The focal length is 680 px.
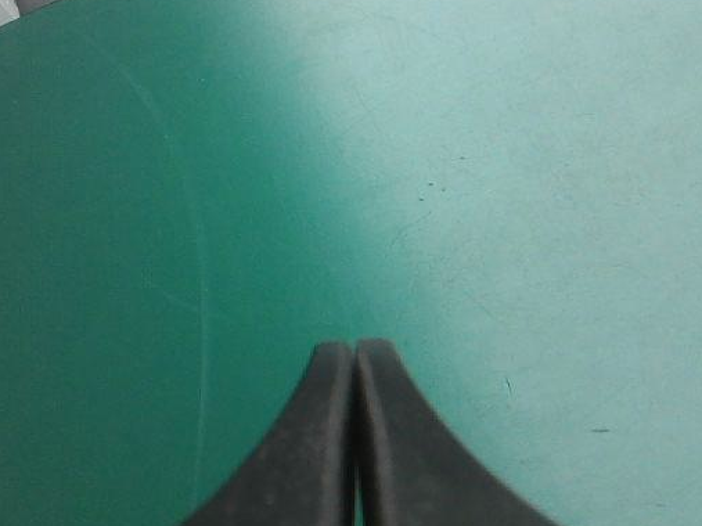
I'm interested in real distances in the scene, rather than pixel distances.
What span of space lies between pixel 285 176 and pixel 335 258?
86 mm

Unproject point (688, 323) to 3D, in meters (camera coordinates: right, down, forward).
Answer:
(0.182, 0.032, 0.378)

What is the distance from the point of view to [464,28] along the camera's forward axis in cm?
53.2

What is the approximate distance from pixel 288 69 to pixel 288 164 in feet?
0.333

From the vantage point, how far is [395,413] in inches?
3.62

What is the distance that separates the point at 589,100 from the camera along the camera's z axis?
0.466m

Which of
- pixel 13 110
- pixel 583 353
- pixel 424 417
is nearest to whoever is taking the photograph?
pixel 424 417

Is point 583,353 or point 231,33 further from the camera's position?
point 231,33

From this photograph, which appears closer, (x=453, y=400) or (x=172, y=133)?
(x=453, y=400)

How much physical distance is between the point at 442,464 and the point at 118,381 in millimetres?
416

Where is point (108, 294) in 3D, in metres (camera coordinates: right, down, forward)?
(-0.174, 0.022, 0.497)

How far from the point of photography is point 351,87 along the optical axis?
534 mm

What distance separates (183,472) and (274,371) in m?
0.077

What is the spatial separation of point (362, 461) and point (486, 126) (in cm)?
40.9

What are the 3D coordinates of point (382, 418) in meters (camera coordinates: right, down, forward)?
(0.004, 0.020, 0.091)

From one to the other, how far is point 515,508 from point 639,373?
1.091 feet

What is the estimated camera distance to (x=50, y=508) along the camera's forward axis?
42.9 centimetres

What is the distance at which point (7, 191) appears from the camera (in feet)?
1.909

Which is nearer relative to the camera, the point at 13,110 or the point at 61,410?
the point at 61,410

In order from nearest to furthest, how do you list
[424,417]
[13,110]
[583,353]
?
1. [424,417]
2. [583,353]
3. [13,110]

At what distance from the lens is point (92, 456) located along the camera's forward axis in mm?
439

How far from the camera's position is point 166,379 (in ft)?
1.476

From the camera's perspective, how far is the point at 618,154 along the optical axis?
1.442ft
